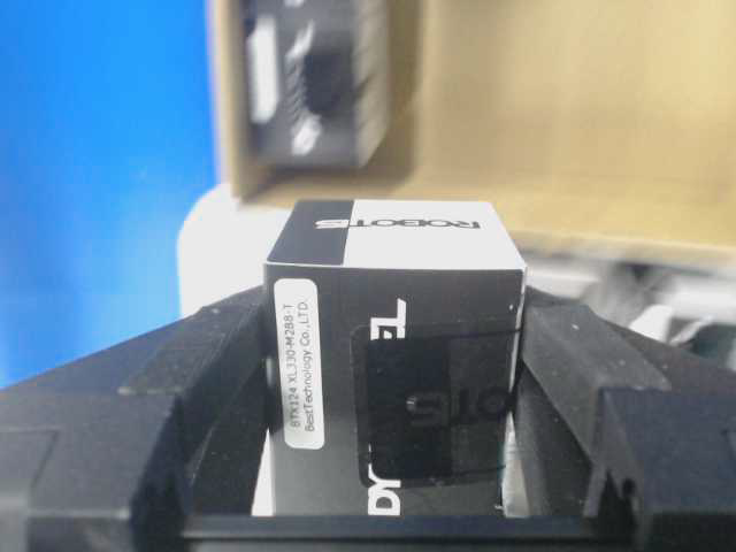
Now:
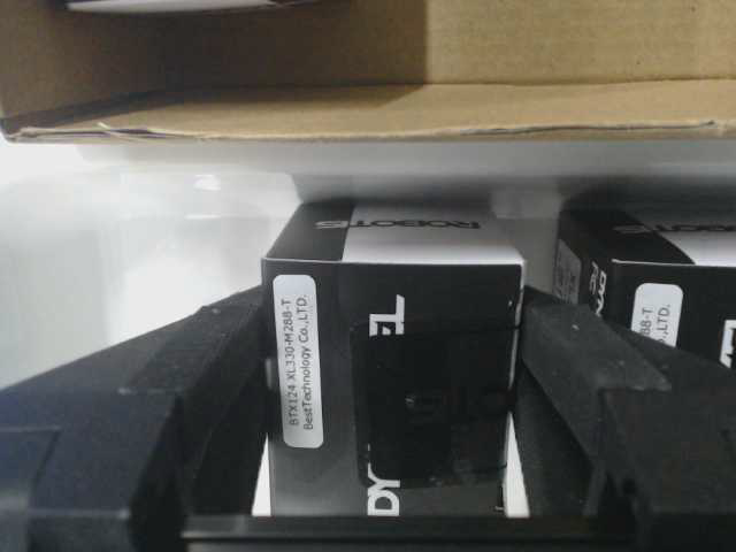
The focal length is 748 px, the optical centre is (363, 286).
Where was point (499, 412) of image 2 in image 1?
moved
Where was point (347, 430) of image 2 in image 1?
moved
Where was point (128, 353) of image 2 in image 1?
on the gripper
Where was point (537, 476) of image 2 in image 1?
on the gripper
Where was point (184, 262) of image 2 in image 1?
hidden
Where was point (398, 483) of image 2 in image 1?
moved
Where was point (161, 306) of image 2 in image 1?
hidden
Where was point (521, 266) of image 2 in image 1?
moved
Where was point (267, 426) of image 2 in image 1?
moved
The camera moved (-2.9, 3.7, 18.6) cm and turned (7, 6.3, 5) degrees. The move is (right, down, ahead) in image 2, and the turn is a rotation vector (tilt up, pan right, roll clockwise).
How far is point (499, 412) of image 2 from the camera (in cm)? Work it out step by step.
In image 1: it moved, so can't triangulate
Estimated depth ≈ 13.7 cm
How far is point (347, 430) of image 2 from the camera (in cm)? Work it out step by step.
In image 1: it moved, so can't triangulate
Estimated depth ≈ 14.1 cm
